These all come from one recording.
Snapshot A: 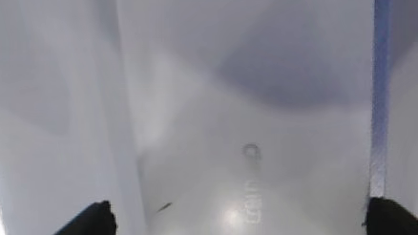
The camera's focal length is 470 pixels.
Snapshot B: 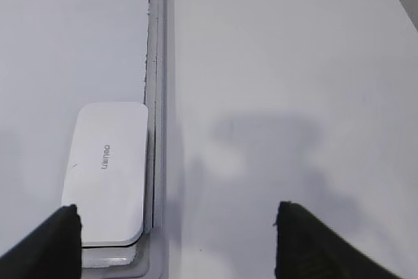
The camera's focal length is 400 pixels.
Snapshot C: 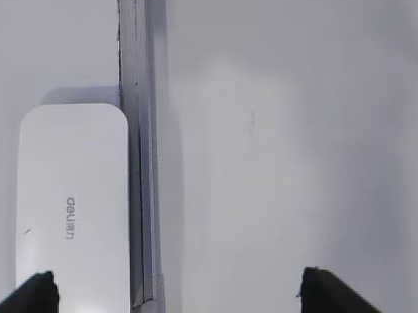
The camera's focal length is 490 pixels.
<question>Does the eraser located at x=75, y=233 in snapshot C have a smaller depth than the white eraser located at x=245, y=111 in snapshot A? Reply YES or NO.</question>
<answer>NO.</answer>
